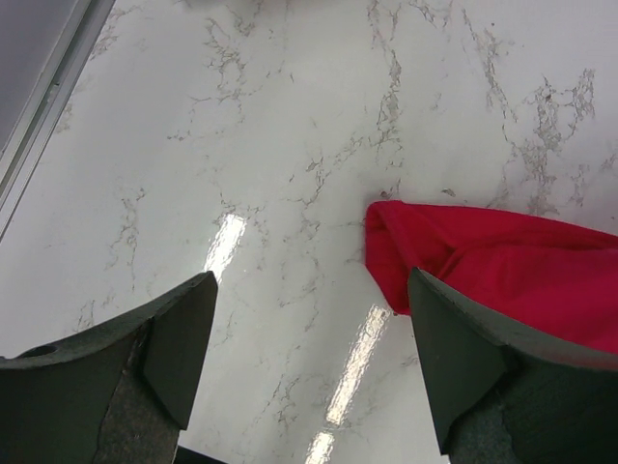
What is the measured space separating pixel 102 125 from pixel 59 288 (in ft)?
0.479

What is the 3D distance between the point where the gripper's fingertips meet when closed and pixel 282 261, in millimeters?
195

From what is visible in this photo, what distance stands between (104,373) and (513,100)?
1.331 ft

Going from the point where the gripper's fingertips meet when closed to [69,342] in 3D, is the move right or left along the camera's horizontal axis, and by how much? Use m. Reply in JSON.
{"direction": "left", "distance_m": 0.051}

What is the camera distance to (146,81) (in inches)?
13.03

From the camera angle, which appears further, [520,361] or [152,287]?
[152,287]

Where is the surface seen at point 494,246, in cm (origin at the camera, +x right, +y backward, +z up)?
(16.1, -33.6, -1.2)

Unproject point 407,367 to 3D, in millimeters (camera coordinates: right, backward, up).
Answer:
(86, -353, -125)

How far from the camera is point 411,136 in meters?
0.354

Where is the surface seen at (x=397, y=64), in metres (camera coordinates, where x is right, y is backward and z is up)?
(0.078, -0.353, 0.159)

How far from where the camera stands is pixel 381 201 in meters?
0.350

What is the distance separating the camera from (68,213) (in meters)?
0.324

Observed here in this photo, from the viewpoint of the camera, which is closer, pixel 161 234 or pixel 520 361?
pixel 520 361

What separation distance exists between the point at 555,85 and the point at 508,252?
0.180 metres

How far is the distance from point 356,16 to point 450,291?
32.0 cm

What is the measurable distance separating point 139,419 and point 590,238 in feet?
1.305

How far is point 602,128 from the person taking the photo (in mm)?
374

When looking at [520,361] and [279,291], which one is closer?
[520,361]

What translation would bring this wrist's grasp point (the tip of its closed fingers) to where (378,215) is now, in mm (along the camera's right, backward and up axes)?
(59, -192, 35)

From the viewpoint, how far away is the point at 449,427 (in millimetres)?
105

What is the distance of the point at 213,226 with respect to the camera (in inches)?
13.23

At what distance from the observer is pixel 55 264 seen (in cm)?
32.2

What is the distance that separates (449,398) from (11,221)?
37.0cm

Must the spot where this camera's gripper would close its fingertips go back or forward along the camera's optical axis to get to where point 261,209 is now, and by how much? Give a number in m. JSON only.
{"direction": "forward", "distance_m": 0.191}

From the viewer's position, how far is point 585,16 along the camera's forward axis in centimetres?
37.2
